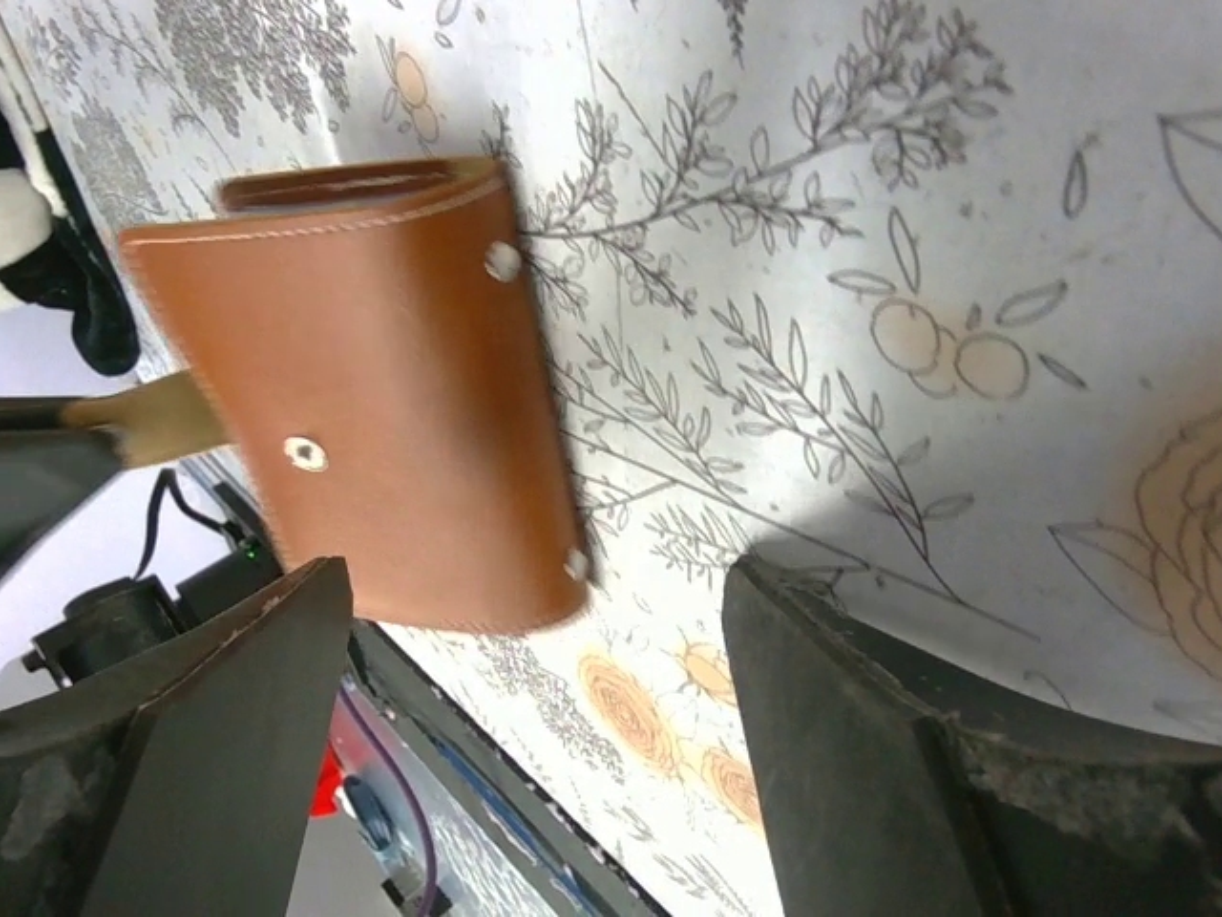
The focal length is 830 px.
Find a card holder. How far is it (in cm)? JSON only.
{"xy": [342, 304], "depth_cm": 14.5}
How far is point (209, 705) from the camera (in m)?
0.087
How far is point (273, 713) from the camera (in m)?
0.107
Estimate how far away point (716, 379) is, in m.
0.129
